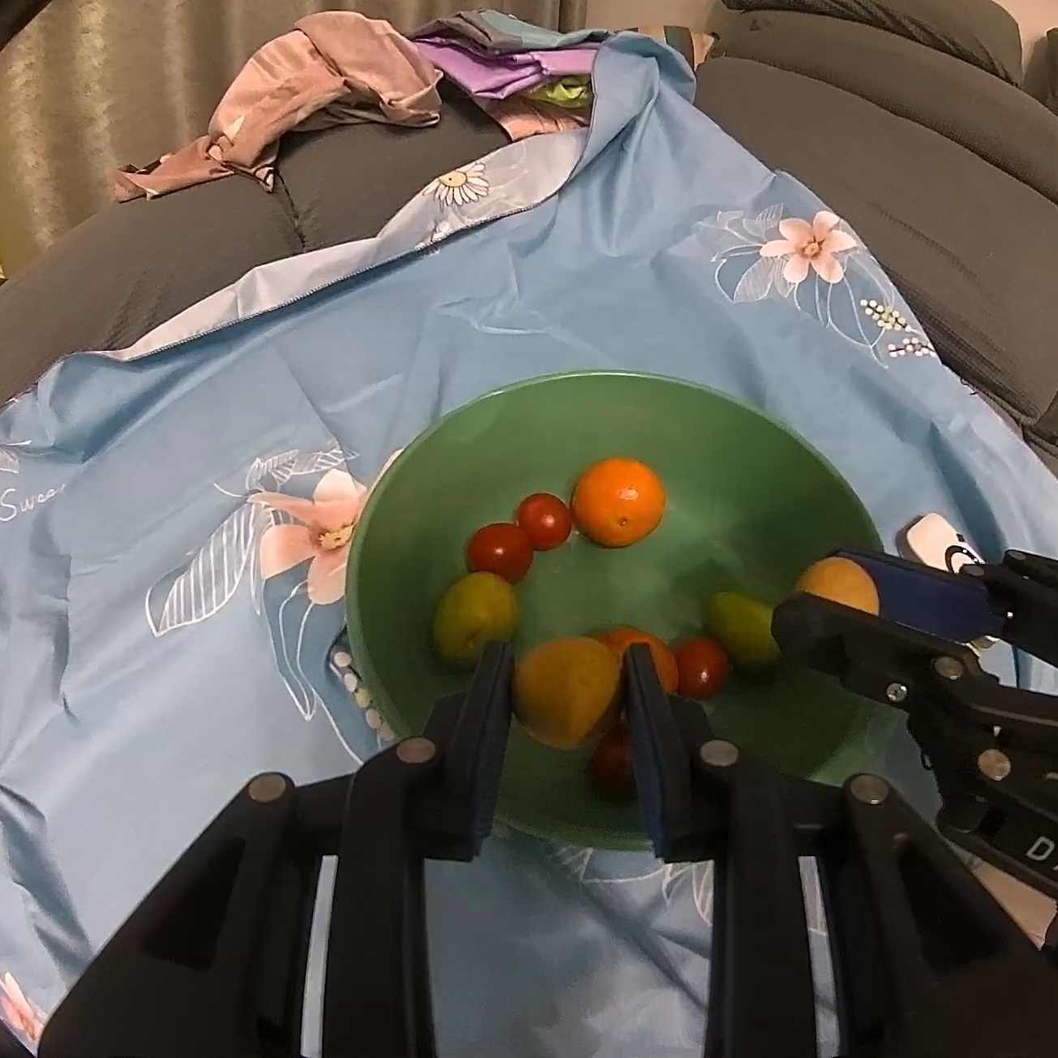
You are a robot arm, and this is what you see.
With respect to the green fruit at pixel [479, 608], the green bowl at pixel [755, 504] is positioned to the right in the frame.
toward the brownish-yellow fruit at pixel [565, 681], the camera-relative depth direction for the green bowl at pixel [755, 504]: closer
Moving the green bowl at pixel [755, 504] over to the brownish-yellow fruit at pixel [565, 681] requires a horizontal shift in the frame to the left.
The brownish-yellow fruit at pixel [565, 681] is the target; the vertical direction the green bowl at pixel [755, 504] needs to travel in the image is down.
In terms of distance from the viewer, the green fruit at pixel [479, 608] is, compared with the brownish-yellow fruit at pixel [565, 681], farther.
